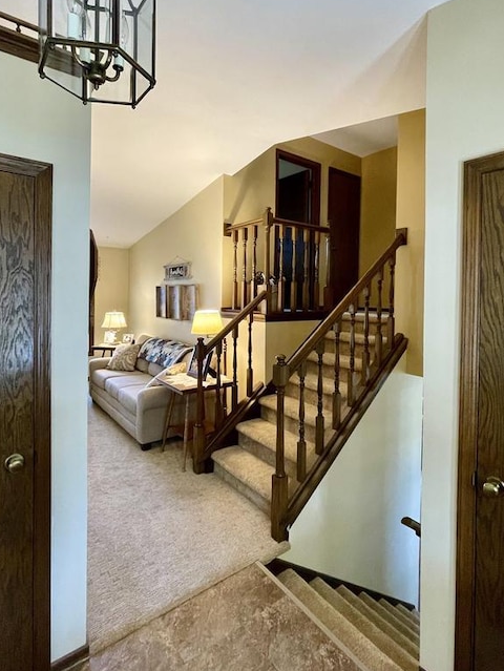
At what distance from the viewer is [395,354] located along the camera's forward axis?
9.58 ft

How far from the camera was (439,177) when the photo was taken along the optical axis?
1.41 m

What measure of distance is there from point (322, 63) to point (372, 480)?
2.89m

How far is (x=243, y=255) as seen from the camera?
3985mm

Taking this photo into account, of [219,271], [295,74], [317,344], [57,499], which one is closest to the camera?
[57,499]

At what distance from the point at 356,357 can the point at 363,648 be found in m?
1.91

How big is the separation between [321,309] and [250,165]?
1.84m

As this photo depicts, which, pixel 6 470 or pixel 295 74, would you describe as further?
pixel 295 74

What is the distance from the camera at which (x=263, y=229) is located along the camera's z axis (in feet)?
12.3

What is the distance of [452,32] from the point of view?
4.32ft

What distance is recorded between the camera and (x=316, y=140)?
4.26 meters

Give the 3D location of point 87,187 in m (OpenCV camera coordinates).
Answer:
(-0.67, -0.62, 1.45)

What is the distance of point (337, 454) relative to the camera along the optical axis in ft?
8.81

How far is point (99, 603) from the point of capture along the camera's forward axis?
76.0 inches

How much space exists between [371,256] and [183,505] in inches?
146

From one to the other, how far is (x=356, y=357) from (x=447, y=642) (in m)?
1.96

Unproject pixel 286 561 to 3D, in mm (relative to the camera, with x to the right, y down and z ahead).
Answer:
(214, 1369, 2416)

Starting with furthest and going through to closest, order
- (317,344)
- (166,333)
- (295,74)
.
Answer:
(166,333) → (317,344) → (295,74)

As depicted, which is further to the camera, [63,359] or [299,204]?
[299,204]

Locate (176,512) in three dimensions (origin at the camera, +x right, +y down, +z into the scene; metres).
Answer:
(-0.52, 1.20, 2.69)

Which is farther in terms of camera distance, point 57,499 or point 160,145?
point 160,145

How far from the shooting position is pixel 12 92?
1249 mm

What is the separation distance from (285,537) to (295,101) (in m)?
2.80
